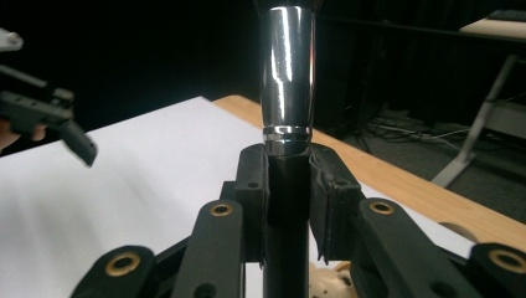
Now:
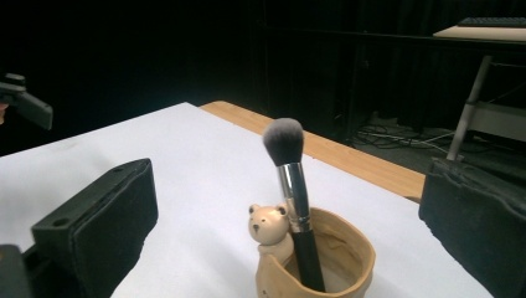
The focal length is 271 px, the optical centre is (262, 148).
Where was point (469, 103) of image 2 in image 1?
[488, 101]
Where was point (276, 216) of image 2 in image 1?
[339, 287]
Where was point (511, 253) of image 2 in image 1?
on the gripper
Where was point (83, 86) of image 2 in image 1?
[90, 71]
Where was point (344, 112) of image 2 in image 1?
[355, 104]
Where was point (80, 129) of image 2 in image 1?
[86, 116]
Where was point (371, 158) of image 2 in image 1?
[401, 172]
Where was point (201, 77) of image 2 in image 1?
[211, 63]
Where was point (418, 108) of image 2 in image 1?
[431, 102]
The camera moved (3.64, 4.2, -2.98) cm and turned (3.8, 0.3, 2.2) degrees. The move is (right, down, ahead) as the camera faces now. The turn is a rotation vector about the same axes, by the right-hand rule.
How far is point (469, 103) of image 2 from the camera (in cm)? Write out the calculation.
Same point in image 1: (488, 101)
Lens distortion: small
With the camera's turn undone = (488, 101) rotated by (-3.8, -0.3, -2.2) degrees = (482, 111)
Parallax in x = 482 - 469 = 13 px
Pixels from centre = 482 - 262 = 220 px
Depth = (focal length * move right - pixels from centre * move ahead) / parallax = (271 * 3.64 - 220 * (-2.98)) / 13 = (986.44 - (-655.6)) / 13 = 1642.04 / 13 = 126.3 cm
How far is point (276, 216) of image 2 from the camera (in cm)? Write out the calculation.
Same point in image 1: (339, 287)
Lens distortion: small
With the camera's turn undone = (339, 287) rotated by (-3.8, -0.3, -2.2) degrees = (346, 307)
Parallax in y = 307 - 216 = 91 px
Pixels from centre = 307 - 148 = 159 px
Depth = (focal length * move down - pixels from centre * move ahead) / parallax = (271 * 4.2 - 159 * (-2.98)) / 91 = (1138.2 - (-473.82)) / 91 = 1612.02 / 91 = 17.7 cm
